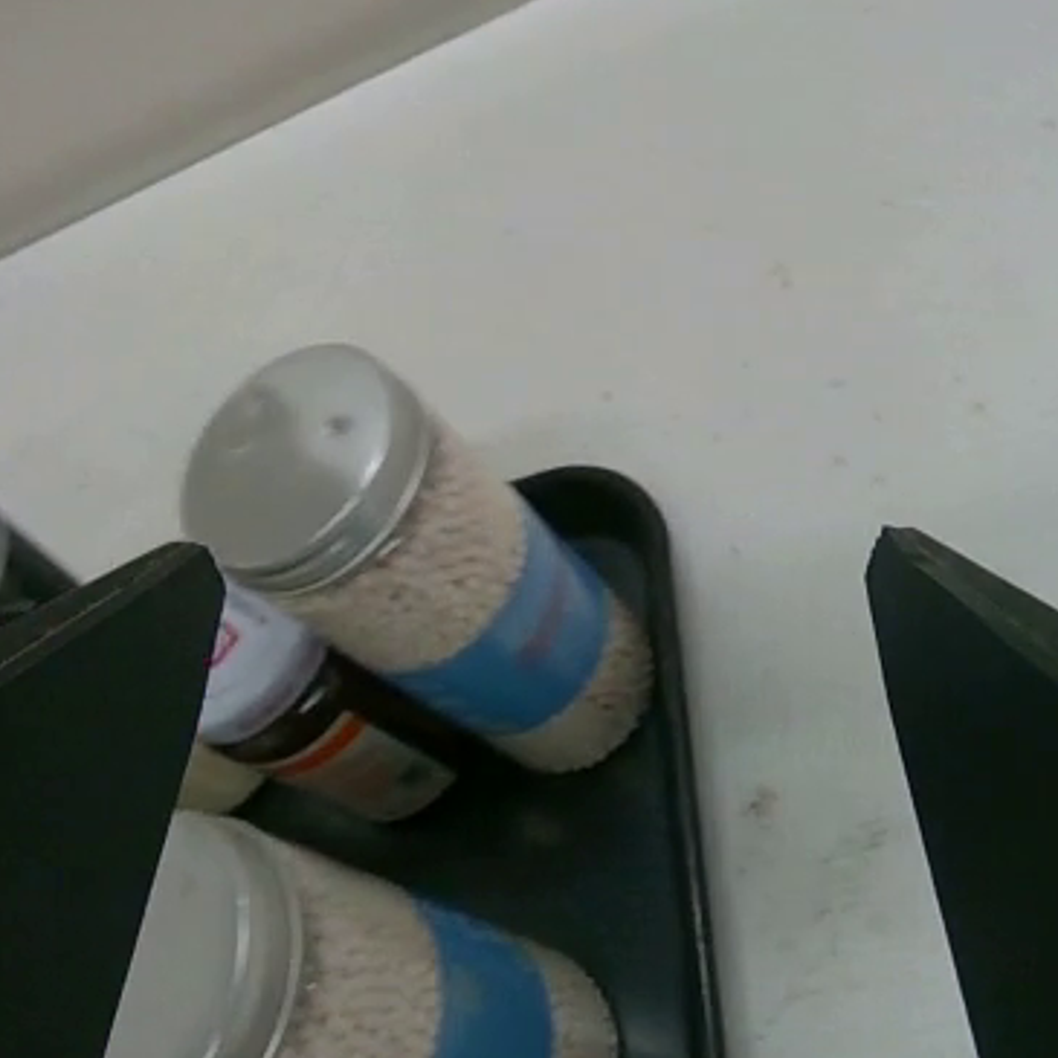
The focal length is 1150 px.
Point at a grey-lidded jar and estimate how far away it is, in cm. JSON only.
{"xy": [331, 497], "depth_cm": 23.7}
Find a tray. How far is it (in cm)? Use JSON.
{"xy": [584, 859], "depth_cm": 32.7}
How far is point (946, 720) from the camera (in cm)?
11.8
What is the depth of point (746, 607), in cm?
34.9
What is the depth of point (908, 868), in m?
0.289
